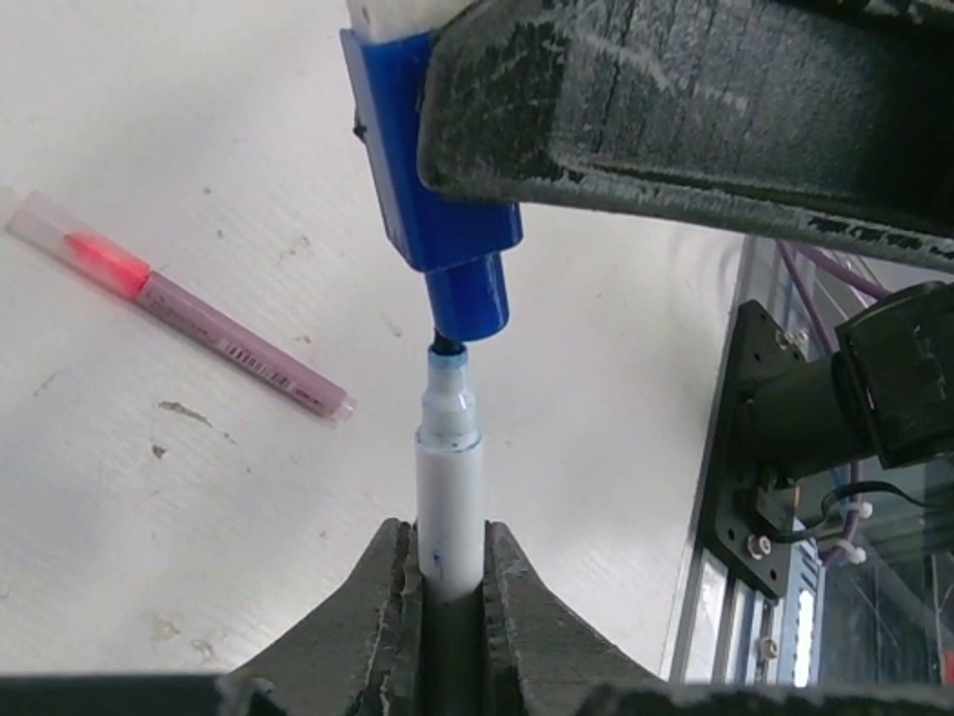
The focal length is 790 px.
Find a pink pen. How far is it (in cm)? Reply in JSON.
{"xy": [44, 226], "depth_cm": 23.4}
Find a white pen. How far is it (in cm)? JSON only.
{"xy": [451, 507], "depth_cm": 10.3}
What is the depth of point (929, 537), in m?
0.610
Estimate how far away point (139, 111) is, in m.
0.273
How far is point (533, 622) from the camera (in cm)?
9.7
